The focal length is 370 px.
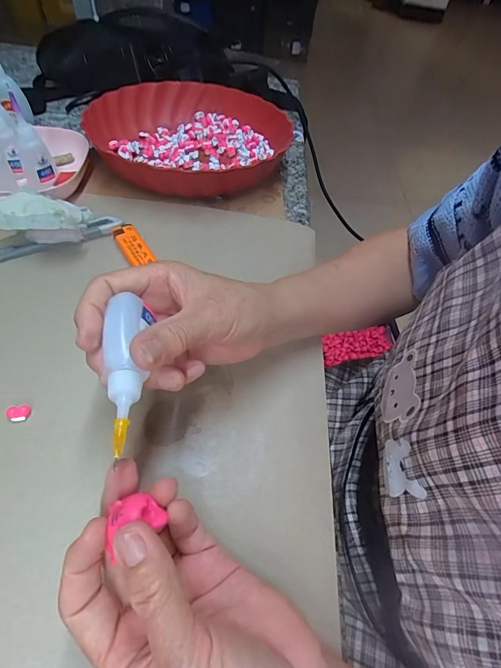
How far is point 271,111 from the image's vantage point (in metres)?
0.500

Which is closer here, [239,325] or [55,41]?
[239,325]

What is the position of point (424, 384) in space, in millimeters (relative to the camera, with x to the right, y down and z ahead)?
(103, 30, 217)

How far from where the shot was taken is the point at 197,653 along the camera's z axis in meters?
0.140

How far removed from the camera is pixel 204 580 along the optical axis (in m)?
0.190

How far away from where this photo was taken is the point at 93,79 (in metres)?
0.566

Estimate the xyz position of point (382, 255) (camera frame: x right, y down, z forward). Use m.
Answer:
(0.122, -0.072, 0.338)

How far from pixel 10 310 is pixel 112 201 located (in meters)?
0.177

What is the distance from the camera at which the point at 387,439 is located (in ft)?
0.752

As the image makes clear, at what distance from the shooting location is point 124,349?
189 millimetres

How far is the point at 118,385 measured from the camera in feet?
0.597

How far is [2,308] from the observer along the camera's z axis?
308mm

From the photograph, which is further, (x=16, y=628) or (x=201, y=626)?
(x=16, y=628)

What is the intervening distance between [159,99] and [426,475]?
1.851ft

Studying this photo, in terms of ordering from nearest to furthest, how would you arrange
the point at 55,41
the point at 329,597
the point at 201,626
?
the point at 201,626
the point at 329,597
the point at 55,41

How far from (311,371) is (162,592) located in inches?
7.57

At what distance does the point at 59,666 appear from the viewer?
0.185 metres

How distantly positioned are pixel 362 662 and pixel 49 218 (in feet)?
1.354

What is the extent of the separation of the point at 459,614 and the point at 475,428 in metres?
0.084

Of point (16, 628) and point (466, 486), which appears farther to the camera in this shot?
point (16, 628)

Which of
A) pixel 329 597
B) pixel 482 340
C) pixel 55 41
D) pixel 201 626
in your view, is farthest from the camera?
pixel 55 41

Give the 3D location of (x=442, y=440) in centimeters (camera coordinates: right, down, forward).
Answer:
(9.2, 5.1, 17.5)

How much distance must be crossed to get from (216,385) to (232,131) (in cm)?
39.9
